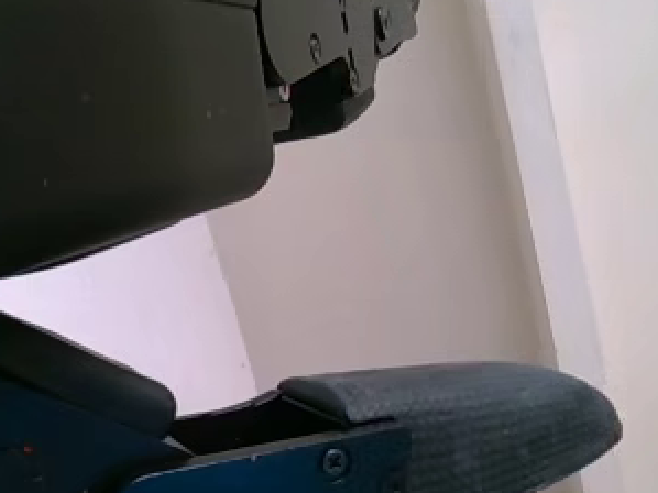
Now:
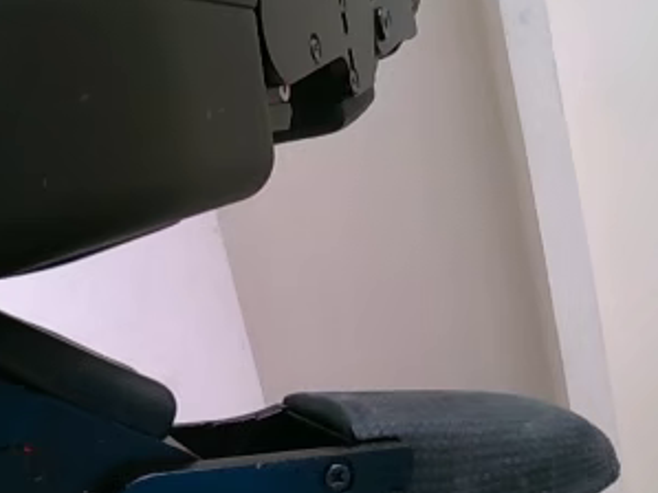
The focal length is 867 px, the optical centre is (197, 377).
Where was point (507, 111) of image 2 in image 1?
[494, 132]
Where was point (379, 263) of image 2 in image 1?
[374, 283]
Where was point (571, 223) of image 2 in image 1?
[560, 240]
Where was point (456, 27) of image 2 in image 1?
[442, 51]
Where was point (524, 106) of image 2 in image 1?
[511, 128]
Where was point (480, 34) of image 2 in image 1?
[466, 57]
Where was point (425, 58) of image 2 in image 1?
[413, 82]
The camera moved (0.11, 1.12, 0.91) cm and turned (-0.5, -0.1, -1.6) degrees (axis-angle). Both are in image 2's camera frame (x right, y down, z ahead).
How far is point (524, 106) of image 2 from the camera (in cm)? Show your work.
Match in image 1: (511, 128)
Lens distortion: small
Corrected for the turn = (511, 128) rotated by (0.5, 0.1, 1.6) degrees = (520, 129)
Parallax in y = 129 − 106 = 23 px
Pixels from centre = 129 − 377 = -248 px
Depth = (focal length × move down − pixels from centre × move ahead) ÷ parallax = (867 × 1.12 − (-248) × 0.91) ÷ 23 = (971.04 − (-225.68)) ÷ 23 = 1196.72 ÷ 23 = 52.0 cm
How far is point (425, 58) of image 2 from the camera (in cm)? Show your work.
Match in image 1: (413, 82)
Lens distortion: small
Corrected for the turn = (413, 82) rotated by (0.5, 0.1, 1.6) degrees = (424, 80)
Parallax in y = 80 − 58 = 22 px
Pixels from centre = 80 − 377 = -297 px
Depth = (focal length × move down − pixels from centre × move ahead) ÷ parallax = (867 × 1.12 − (-297) × 0.91) ÷ 22 = (971.04 − (-270.27)) ÷ 22 = 1241.31 ÷ 22 = 56.4 cm
